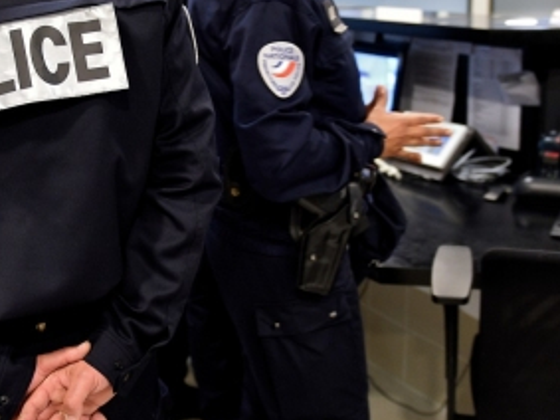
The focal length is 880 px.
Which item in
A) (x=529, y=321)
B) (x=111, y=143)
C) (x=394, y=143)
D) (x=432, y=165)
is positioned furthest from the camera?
(x=432, y=165)

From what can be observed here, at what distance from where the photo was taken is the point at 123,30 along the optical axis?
43.2 inches

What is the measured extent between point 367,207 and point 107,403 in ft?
1.98

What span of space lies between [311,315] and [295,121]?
13.7 inches

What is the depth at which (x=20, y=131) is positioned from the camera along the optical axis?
1.05 m

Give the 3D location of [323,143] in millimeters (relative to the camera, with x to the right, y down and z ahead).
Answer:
(71, -108, 1432)

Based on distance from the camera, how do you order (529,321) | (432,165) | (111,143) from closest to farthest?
(111,143)
(529,321)
(432,165)

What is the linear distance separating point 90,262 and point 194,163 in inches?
8.1

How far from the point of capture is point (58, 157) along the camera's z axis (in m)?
1.07

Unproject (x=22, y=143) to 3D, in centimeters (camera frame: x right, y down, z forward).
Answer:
(-31, -8, 106)

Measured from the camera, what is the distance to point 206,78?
1.49m

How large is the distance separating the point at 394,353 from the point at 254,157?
127cm

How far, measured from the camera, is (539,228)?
1856 millimetres

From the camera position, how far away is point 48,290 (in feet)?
3.56

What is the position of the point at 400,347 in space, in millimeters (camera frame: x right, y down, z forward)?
(339, 386, 2498)

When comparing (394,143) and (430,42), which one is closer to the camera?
(394,143)

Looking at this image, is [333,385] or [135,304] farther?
[333,385]

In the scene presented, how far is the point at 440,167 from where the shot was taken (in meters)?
2.17

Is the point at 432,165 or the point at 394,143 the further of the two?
the point at 432,165

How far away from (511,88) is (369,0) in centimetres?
311

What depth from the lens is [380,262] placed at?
165 centimetres

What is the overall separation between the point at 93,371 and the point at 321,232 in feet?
1.58

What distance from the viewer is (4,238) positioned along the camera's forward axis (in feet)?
3.48
